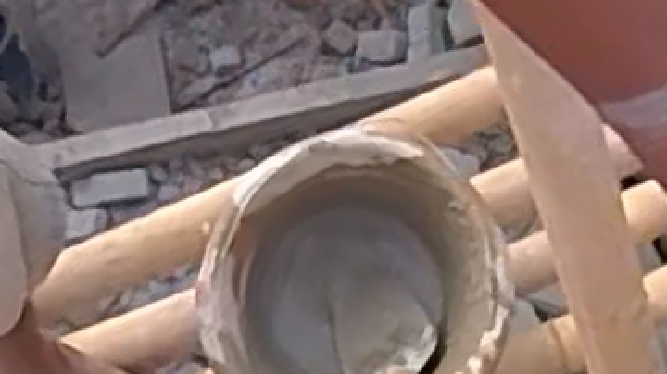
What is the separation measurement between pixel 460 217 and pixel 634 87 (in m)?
0.75

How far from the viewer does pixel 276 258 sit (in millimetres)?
1250

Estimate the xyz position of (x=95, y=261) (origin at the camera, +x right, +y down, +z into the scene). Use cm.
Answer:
(-23.8, 7.6, 132.2)

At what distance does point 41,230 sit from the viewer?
94.0 cm

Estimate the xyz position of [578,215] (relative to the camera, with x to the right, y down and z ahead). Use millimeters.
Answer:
(163, 19, 849)

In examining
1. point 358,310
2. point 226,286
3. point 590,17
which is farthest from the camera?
point 358,310

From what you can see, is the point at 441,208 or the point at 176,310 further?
the point at 176,310

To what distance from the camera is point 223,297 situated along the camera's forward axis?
1.07m

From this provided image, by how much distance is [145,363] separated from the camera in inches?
50.11

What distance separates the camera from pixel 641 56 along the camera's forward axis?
354mm

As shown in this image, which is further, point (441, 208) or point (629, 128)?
point (441, 208)

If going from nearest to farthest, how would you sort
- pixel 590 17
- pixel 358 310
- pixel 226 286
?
1. pixel 590 17
2. pixel 226 286
3. pixel 358 310

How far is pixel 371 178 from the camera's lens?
3.725 ft

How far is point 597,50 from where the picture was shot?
36.0 cm

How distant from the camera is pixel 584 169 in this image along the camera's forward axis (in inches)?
32.04

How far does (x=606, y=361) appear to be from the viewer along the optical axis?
98.7 centimetres

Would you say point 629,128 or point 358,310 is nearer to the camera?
point 629,128

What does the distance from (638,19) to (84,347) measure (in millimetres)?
985

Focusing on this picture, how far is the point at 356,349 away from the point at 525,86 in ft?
1.52

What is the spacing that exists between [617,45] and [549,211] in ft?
1.71

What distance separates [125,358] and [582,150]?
0.61 meters

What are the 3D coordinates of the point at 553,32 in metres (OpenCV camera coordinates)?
(0.062, -0.044, 0.364)

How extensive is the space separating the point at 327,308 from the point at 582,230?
16.15 inches
